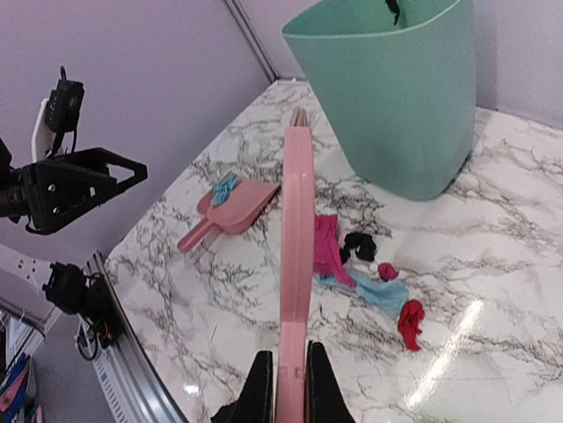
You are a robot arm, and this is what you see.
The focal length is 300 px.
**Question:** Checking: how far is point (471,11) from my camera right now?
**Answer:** Approximately 238 millimeters.

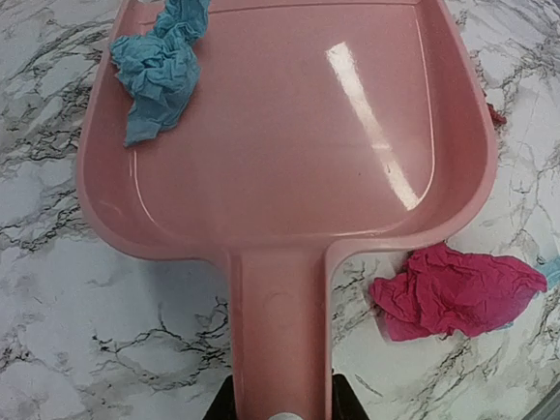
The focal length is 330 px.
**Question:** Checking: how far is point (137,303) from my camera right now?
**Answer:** Approximately 200 millimeters.

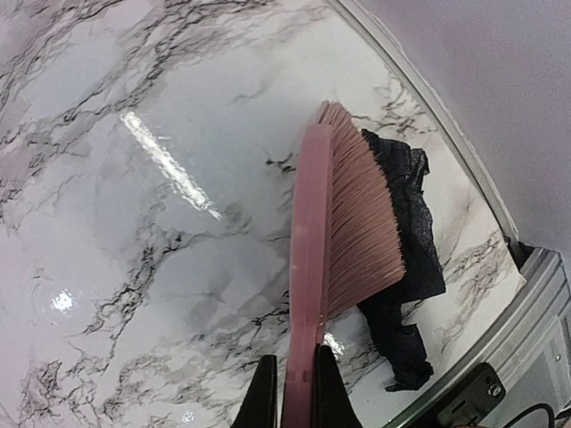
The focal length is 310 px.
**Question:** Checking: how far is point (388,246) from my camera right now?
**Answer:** Approximately 133 millimeters.

